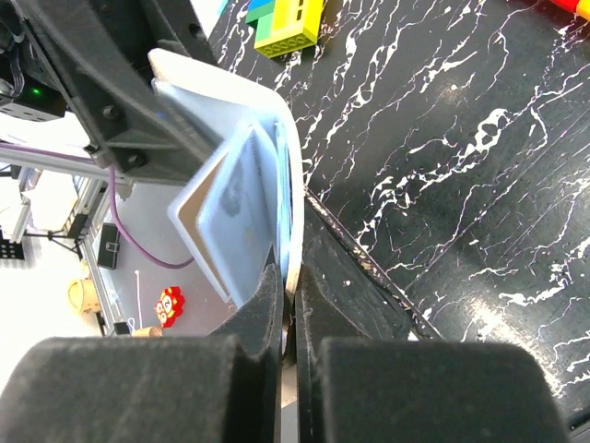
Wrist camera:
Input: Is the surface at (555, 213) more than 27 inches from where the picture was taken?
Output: No.
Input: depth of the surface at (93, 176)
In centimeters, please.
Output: Around 78.4 centimeters.
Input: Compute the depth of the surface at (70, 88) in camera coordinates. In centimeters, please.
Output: Around 18.0 centimeters.
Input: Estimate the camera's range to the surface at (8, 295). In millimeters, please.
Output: Around 2263 millimeters.
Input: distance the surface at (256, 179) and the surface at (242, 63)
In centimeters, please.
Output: Around 53.0 centimeters.
